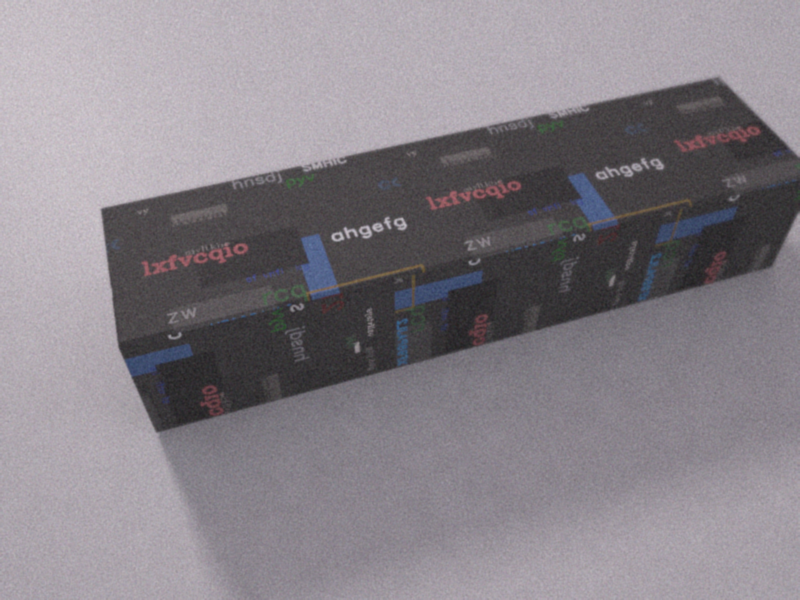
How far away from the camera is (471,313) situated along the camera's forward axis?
8.32 inches

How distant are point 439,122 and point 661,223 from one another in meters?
0.10

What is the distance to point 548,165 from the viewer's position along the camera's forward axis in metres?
0.22

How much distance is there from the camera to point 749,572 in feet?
0.60

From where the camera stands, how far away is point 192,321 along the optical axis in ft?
0.60

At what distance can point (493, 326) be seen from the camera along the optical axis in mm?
219

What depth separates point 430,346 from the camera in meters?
0.22

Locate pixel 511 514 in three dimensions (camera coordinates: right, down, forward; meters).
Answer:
(0.026, 0.050, 0.192)

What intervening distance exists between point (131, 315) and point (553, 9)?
0.23 m

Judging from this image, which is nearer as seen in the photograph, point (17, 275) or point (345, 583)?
point (345, 583)

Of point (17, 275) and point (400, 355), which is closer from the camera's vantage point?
point (400, 355)

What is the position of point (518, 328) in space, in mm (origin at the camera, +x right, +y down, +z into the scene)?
(32, 8, 223)

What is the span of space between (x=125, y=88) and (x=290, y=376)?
156 mm

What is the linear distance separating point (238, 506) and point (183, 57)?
0.633 feet

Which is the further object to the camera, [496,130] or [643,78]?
[643,78]

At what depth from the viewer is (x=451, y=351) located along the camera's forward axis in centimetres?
22.1

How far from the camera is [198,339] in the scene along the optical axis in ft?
0.61
